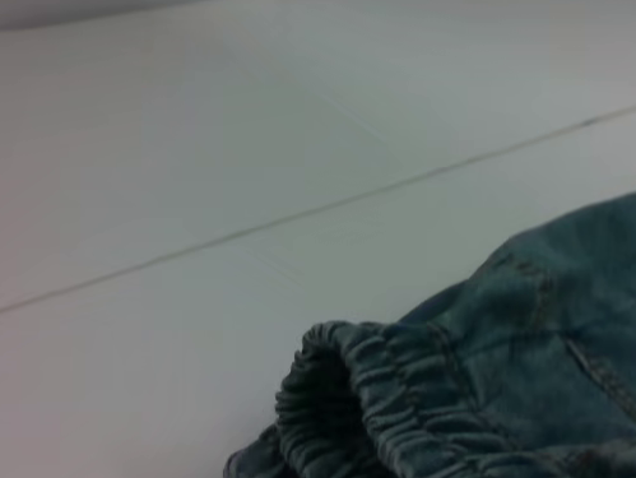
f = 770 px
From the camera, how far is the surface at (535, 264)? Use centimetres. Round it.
approximately 35 centimetres
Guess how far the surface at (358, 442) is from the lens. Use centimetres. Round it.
approximately 27 centimetres
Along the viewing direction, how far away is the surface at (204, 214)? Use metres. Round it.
approximately 0.45 metres
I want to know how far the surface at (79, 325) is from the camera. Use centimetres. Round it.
approximately 36 centimetres
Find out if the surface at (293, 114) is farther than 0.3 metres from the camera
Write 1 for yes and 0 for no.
1
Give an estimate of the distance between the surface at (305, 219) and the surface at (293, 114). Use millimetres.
approximately 176 millimetres
